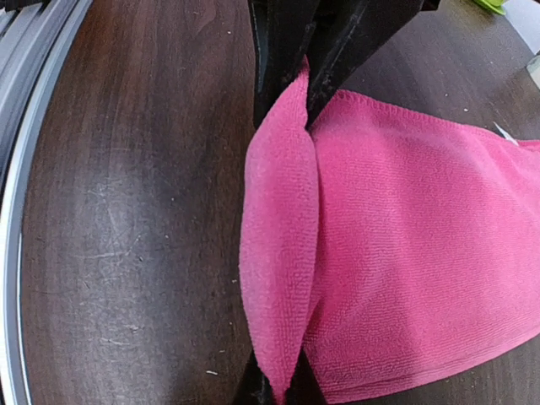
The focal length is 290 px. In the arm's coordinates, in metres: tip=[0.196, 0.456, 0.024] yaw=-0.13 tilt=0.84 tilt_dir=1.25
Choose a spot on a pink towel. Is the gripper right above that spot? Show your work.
Pink towel: at (391, 252)
Going straight down, the gripper lands at: (272, 350)
Error right in the image ≈ 0.052 m
Error up in the image ≈ 0.038 m
Image right, in the arm's axes = (cos(yaw), sin(yaw)) = (cos(-0.13), sin(-0.13)) = (0.992, -0.130)
Image up, in the arm's axes = (-sin(yaw), cos(yaw)) = (0.130, 0.992)
Move = error right × image right + error up × image up = 0.052 × (0.992, -0.130) + 0.038 × (0.130, 0.992) = (0.057, 0.031) m
Goal = tip + move = (0.196, 0.456) + (0.057, 0.031) = (0.253, 0.487) m
Distance to move = √(0.057² + 0.031²) = 0.065 m
Lined up (within 0.02 m)? 0.065 ≥ 0.02, so no
